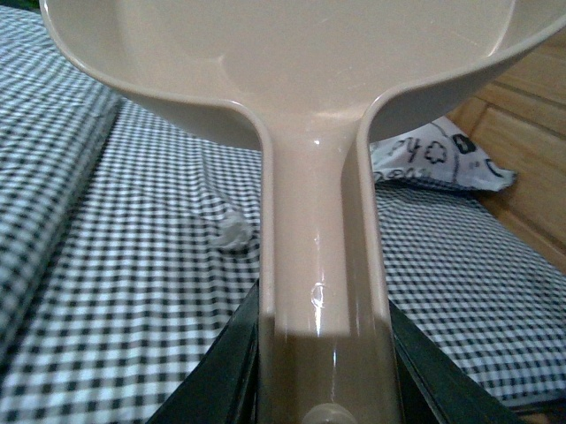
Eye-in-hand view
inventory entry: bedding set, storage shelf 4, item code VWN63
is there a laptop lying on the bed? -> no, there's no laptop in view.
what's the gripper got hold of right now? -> it looks like it's holding a pale pink-beige plastic thing by its handle, maybe a dustpan.
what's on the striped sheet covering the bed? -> the sheet is checkered, not striped; there's a small pale crumpled thing on it
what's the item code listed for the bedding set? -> the item code for the bedding set is VWN63.
Say the depth of the spot at column 458, row 44. (in m) -> approximately 0.167 meters
